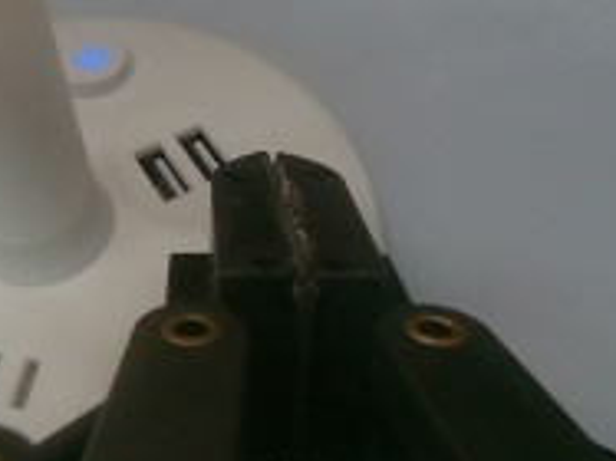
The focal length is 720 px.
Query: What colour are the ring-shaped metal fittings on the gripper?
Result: They are a brassy gold colour.
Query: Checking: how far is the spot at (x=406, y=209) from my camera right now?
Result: 16.2 cm
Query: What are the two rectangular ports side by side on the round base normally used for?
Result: Plugging in USB cables
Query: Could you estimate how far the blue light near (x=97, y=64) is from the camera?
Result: 13.8 cm
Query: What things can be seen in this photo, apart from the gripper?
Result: A round white power strip with a post, USB ports and a lit button sits on a plain grey surface.
